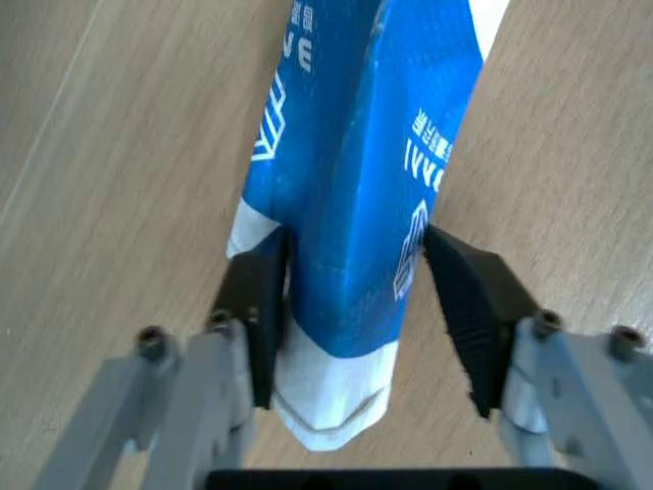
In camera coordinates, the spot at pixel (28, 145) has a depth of 17.3 centimetres.
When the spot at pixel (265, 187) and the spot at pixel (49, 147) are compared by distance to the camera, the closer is the spot at pixel (265, 187).
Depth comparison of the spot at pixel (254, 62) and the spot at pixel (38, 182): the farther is the spot at pixel (38, 182).
